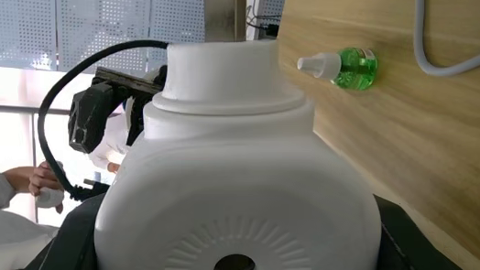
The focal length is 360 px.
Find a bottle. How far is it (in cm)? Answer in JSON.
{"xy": [352, 68], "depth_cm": 36.6}
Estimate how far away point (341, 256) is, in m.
0.07
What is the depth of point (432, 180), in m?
0.28
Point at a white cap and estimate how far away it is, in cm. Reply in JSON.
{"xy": [323, 66], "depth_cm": 37.3}
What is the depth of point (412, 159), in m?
0.30
